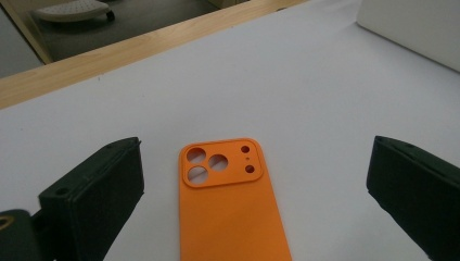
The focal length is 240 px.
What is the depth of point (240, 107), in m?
0.26
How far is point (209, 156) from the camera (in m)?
0.20
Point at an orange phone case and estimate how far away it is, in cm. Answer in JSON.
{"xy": [232, 231], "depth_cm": 16.7}
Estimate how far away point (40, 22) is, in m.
1.47
